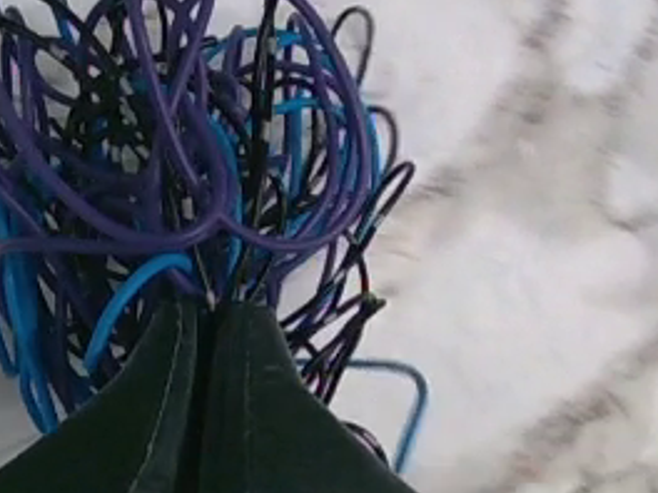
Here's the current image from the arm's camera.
### is the surface at (140,105) behind the marble table at (656,148) depth-wise
Nope

### Which of these two is further from the camera: the surface at (614,332), the surface at (195,138)?
The surface at (614,332)

### Does the surface at (462,18) fall at a range of less than 9.3 cm from the camera?
Nope

### What's the camera depth reading for the surface at (295,138)? (Unit: centimeters)
About 18.0 cm

